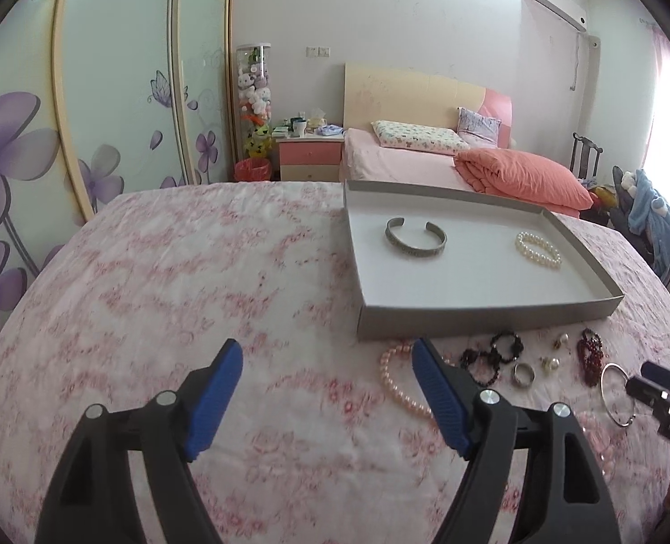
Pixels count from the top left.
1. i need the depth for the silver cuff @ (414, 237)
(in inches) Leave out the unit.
11.5
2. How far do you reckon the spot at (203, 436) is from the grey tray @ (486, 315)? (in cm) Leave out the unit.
18.3
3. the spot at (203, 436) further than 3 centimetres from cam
yes
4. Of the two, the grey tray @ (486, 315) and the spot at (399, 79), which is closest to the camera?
grey tray @ (486, 315)
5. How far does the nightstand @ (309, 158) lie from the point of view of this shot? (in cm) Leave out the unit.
180.9
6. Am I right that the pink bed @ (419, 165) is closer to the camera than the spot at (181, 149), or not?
no
